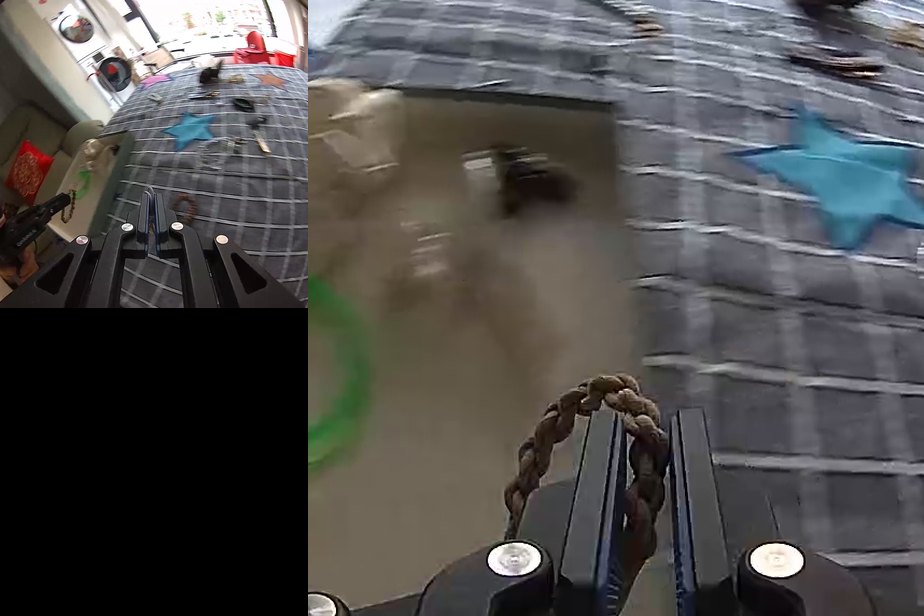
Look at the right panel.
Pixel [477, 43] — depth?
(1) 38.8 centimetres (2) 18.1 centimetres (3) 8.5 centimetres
(1) 38.8 centimetres

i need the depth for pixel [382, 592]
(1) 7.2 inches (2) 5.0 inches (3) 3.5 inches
(1) 7.2 inches

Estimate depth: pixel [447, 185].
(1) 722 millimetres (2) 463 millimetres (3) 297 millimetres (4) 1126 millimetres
(3) 297 millimetres

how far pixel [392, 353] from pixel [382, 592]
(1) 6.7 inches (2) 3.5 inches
(2) 3.5 inches

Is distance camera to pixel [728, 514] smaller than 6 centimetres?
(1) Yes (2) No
(2) No

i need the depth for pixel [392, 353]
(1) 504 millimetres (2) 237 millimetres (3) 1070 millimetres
(2) 237 millimetres

